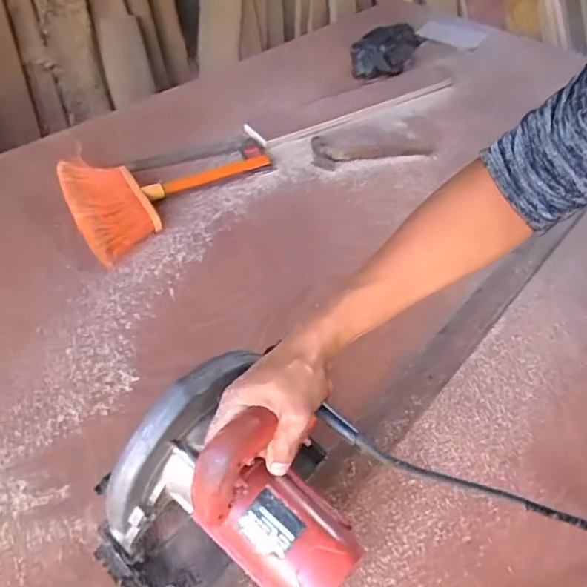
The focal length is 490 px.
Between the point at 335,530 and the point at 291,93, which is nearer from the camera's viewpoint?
the point at 335,530

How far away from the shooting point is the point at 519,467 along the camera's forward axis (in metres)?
0.59

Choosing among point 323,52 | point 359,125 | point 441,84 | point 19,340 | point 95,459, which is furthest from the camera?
point 323,52

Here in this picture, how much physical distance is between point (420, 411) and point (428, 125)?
72.8 centimetres

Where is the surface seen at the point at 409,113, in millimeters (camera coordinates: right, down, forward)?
(271, -421, 1142)

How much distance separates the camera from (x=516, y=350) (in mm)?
716

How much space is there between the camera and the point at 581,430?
634 mm

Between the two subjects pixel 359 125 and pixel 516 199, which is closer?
pixel 516 199

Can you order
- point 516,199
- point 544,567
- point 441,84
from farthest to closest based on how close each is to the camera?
point 441,84 → point 544,567 → point 516,199

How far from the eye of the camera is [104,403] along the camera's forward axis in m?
0.64

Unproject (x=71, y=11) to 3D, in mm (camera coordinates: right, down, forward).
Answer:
(-687, -873, 1514)

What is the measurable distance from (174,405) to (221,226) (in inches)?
20.00

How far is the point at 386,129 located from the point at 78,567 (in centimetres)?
97.4

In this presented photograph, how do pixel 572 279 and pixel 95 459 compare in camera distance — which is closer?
pixel 95 459

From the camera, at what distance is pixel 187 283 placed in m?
0.79

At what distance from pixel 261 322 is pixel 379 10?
150.2cm

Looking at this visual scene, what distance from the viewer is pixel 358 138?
1.06 meters

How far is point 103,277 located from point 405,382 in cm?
49.8

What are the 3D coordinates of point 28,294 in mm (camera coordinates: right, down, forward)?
(-408, 2, 754)

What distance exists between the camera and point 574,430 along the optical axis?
0.63 metres

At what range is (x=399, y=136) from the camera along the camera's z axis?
42.54 inches

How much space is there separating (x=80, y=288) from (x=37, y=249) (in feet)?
0.42

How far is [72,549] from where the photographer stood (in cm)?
51.4
